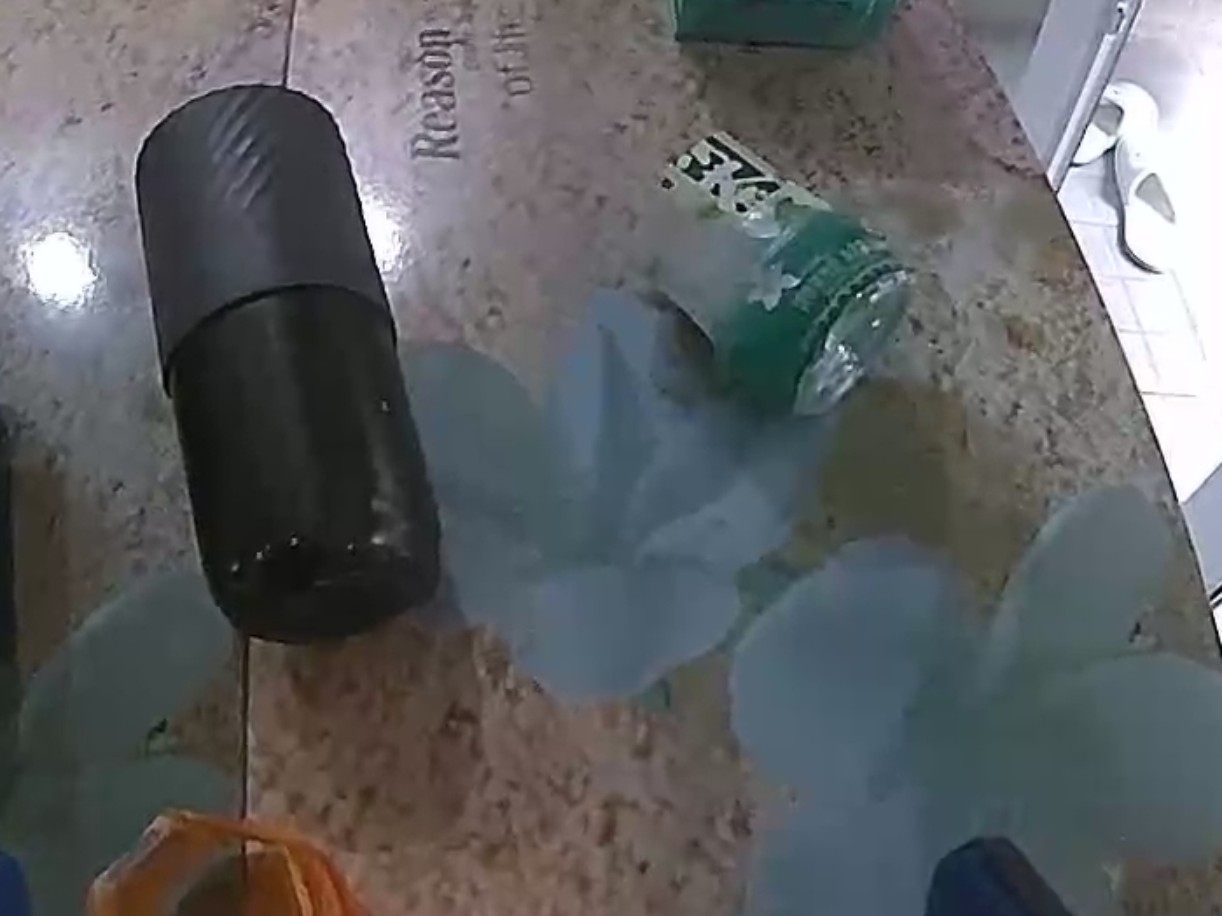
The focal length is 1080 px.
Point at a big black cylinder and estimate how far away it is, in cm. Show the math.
Position in the image: (275, 329)
Edges: (166, 389), (394, 339)
Span in pixels = sqrt((394 - 166)^2 + (389 - 339)^2) = 233 px
Actual span ≈ 7.0 cm
Depth = focal length * actual span / span in pixels = 1080 * 7.0 / 233 = 32.4 cm
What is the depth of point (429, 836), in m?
0.30
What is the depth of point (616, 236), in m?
0.40
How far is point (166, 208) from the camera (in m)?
0.33
